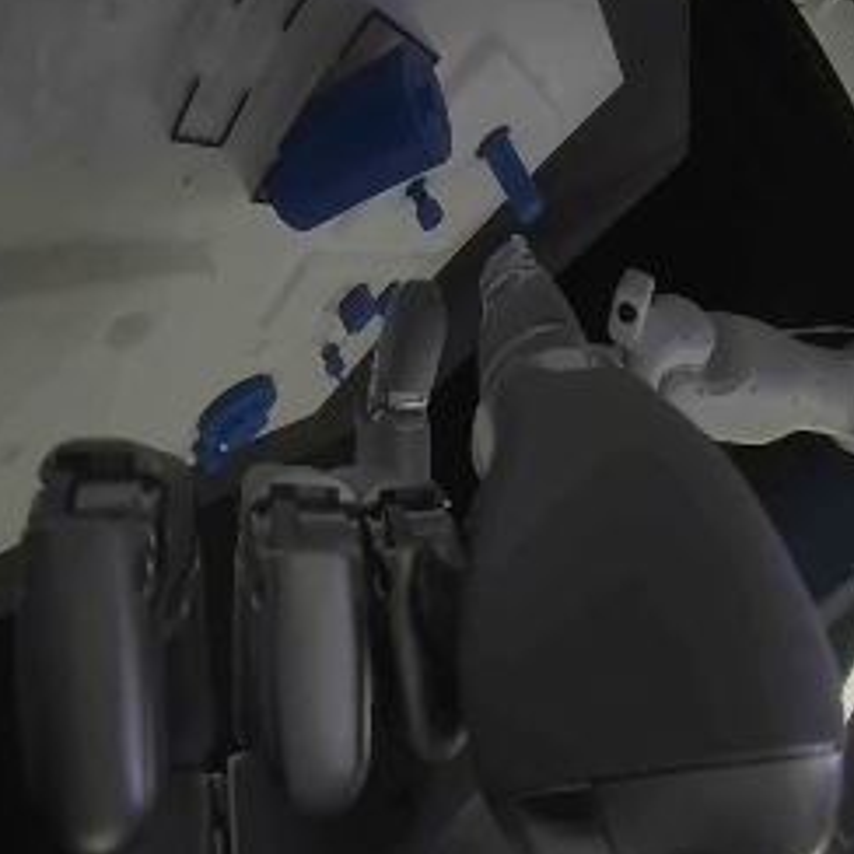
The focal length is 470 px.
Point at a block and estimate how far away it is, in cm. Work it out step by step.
Position in the image: (358, 141)
Edges: (326, 91), (383, 191)
Size in pixels = √((383 - 326)² + (191 - 91)²) = 115 px
Actual size ≈ 3.2 cm
Depth = focal length · actual size / size in pixels = 470 · 3.2 / 115 = 13.1 cm
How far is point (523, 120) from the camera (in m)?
0.246
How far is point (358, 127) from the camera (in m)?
0.129
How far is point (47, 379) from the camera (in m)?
0.139
